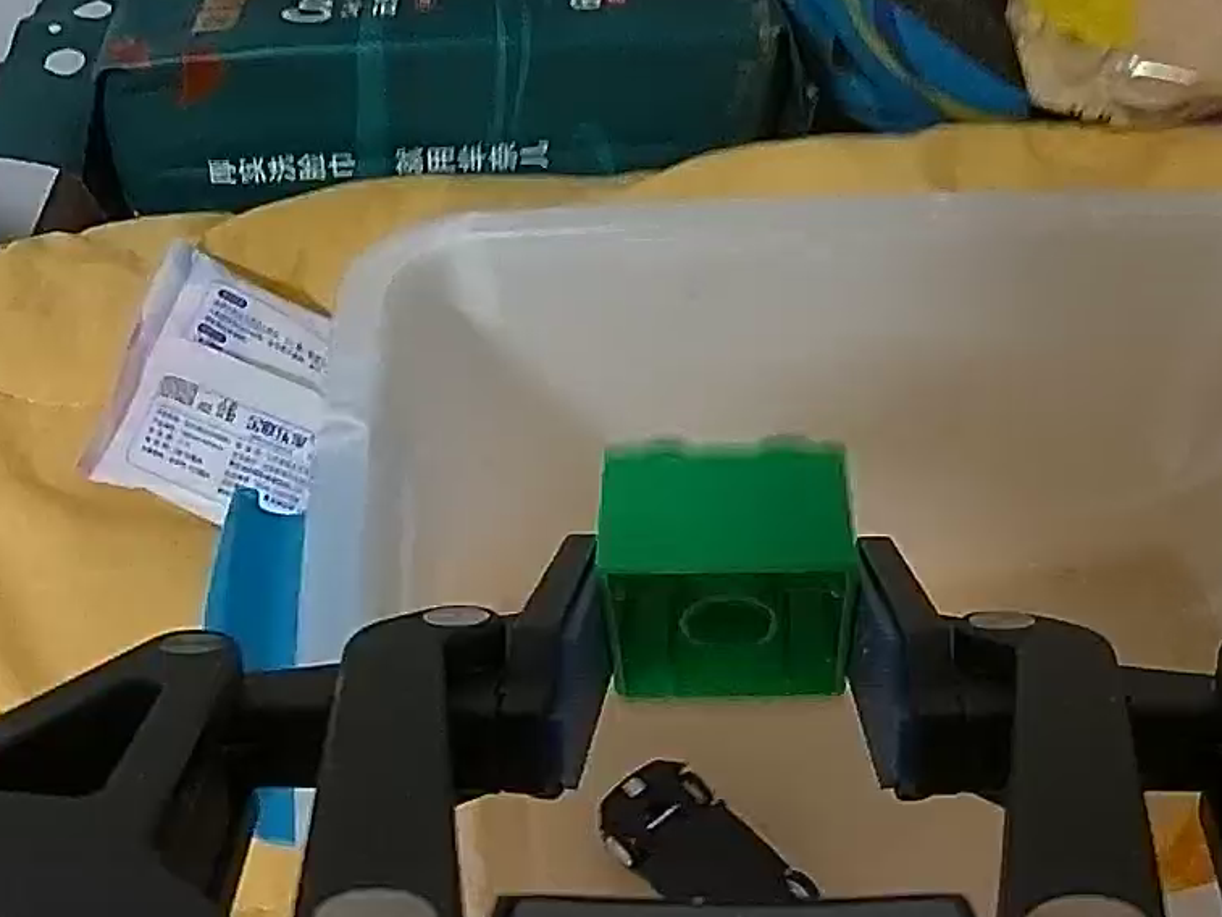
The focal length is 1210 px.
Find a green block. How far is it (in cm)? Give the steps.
Pixel: (723, 548)
Edge pixels: (598, 573), (856, 565)
Apparent size = √((856 − 598)² + (573 − 565)²) = 258 px
Actual size ≈ 2.9 cm
Distance = focal length × actual size / apparent size = 1210 × 2.9 / 258 = 13.6 cm
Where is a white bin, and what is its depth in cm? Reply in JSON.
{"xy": [1082, 402], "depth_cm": 33.3}
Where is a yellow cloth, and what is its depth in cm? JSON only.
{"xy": [15, 570], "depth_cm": 31.0}
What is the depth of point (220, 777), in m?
0.083
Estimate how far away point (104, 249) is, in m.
0.387
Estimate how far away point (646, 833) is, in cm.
27.2
